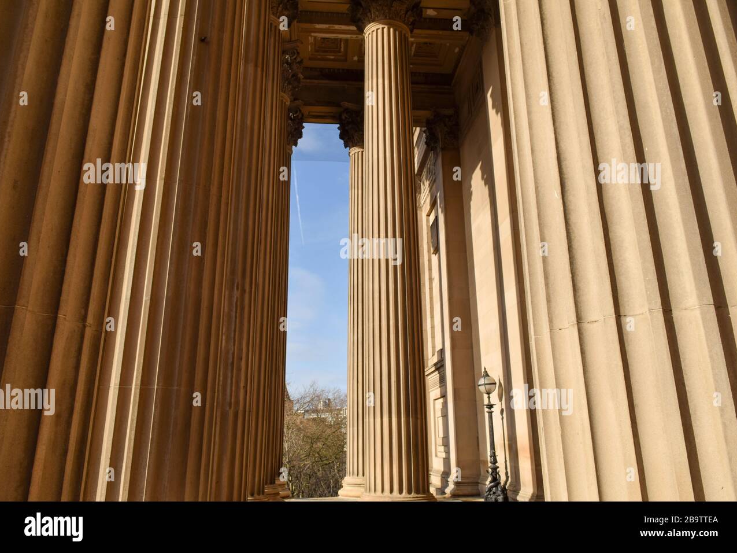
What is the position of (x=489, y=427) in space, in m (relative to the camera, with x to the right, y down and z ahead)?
(4.14, 5.15, 17.82)

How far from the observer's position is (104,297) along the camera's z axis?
5.68 metres

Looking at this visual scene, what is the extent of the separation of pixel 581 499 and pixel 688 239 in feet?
9.68

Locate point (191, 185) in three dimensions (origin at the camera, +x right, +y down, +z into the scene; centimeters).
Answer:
(-246, -125, 726)

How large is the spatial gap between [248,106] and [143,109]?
5.96m

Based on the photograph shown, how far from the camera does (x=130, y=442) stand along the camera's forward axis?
602cm

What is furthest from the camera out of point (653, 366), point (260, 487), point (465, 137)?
point (465, 137)

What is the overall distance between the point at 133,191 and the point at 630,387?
637 cm

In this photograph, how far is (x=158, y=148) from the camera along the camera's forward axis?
7.10m

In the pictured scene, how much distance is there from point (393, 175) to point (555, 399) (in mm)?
13426

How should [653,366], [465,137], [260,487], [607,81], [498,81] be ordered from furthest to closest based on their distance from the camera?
[465,137]
[498,81]
[260,487]
[607,81]
[653,366]

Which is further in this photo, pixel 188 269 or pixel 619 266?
pixel 188 269

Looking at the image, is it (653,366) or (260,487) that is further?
(260,487)

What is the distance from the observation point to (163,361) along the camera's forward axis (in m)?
6.44

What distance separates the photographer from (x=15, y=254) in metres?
4.72

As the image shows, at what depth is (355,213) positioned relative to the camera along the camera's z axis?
86.1 feet

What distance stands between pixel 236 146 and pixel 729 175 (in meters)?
9.94

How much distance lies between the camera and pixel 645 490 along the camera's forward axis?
16.6ft

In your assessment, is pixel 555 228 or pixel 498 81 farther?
pixel 498 81

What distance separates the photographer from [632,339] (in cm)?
540

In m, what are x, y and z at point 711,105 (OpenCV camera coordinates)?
(3.82, -1.90, 5.81)

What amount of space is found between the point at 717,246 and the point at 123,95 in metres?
6.70
